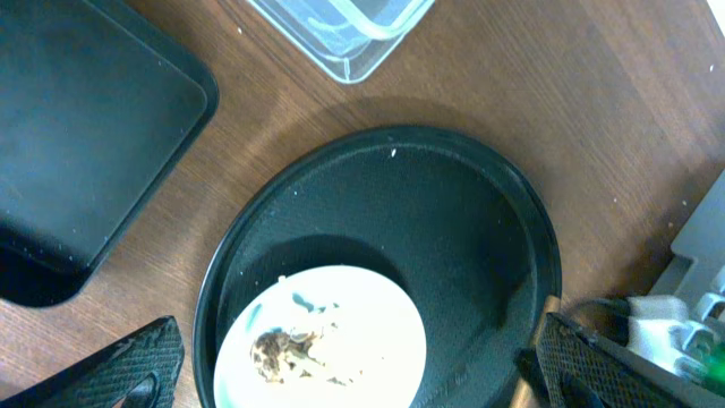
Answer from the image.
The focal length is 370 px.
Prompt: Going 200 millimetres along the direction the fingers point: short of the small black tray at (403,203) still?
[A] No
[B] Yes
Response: [B] Yes

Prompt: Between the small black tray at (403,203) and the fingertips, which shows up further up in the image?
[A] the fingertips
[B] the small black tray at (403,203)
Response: [B] the small black tray at (403,203)

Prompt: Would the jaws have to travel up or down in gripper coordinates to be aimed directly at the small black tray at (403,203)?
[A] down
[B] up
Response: [A] down

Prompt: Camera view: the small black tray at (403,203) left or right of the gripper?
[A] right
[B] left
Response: [A] right

